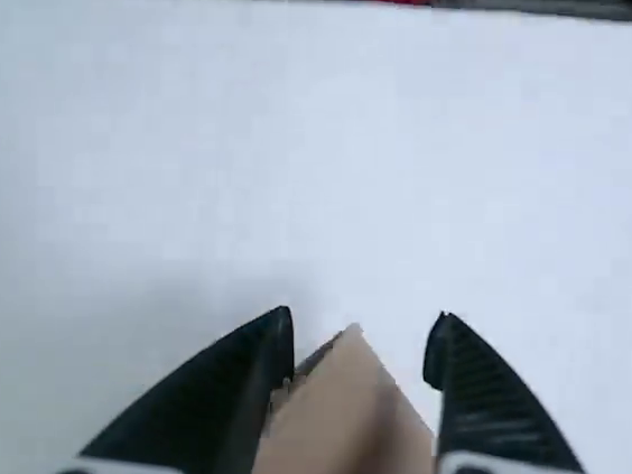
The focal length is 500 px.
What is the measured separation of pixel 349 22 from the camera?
8.58 inches

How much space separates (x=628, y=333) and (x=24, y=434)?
207 mm

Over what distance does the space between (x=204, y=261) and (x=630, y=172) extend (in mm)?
179

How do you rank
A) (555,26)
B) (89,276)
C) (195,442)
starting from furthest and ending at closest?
(555,26), (89,276), (195,442)

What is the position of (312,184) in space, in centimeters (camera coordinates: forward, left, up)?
(18.7, 0.1, 2.0)

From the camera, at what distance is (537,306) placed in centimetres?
18.5

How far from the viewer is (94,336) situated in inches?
6.19

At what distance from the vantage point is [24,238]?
164 millimetres

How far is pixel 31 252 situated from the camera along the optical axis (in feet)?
0.533

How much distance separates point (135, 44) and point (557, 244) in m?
0.181

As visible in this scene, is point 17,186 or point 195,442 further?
point 17,186

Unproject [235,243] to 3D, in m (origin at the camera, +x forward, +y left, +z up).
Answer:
(0.174, 0.028, -0.002)

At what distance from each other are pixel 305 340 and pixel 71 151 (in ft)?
0.340

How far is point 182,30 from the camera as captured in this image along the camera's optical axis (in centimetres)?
20.3

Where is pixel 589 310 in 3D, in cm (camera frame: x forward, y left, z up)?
(18.9, -10.3, -2.8)

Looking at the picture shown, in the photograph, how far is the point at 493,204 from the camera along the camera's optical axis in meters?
0.196

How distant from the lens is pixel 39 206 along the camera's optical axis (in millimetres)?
168

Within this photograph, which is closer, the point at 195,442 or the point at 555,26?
the point at 195,442

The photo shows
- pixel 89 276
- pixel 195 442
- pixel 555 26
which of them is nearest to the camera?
pixel 195 442

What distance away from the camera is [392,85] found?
21.0 cm

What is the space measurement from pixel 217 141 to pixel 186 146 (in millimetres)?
11

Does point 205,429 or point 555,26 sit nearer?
point 205,429

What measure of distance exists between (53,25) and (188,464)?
18.2 cm
